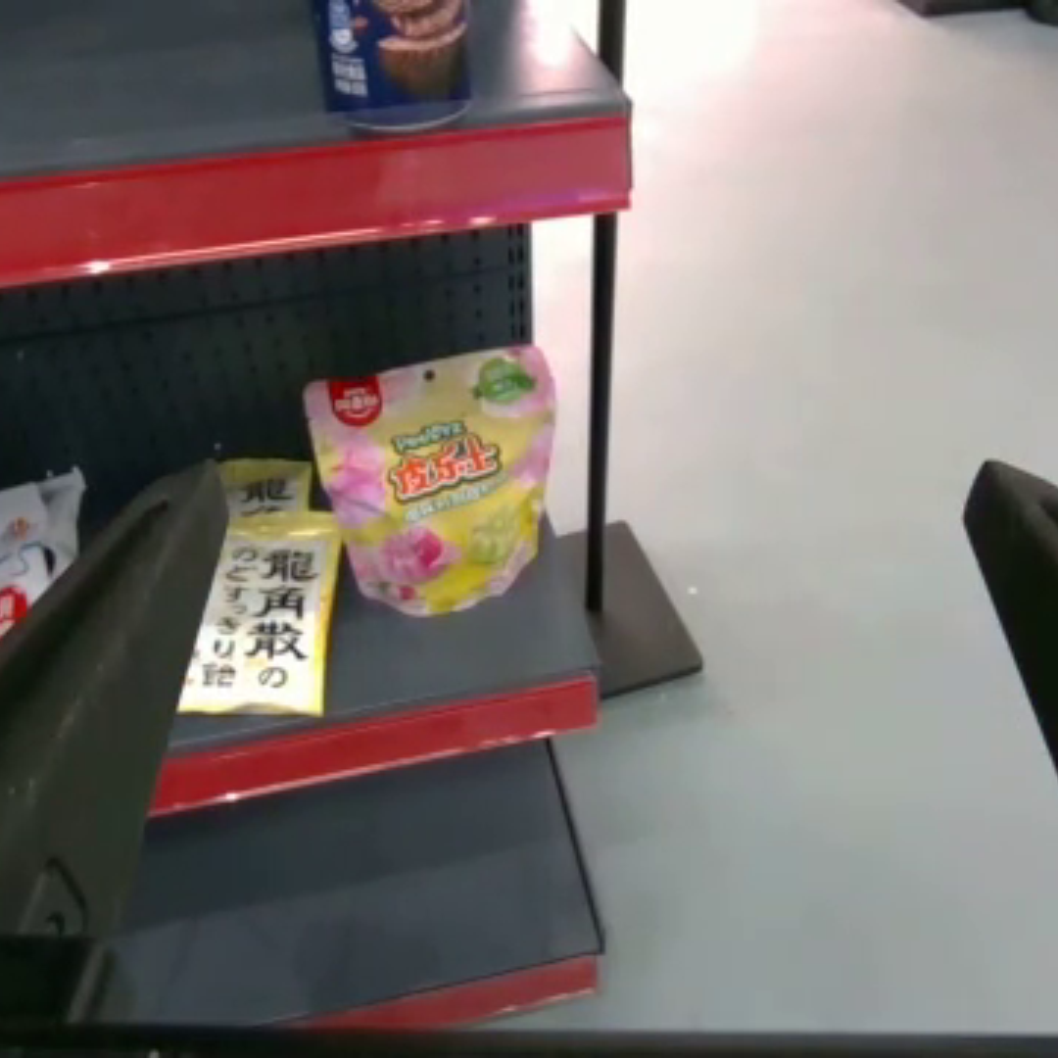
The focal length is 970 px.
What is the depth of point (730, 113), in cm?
258.3
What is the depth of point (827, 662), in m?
1.41
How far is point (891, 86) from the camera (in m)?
2.71
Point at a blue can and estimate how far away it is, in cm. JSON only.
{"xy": [392, 63], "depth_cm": 37.9}
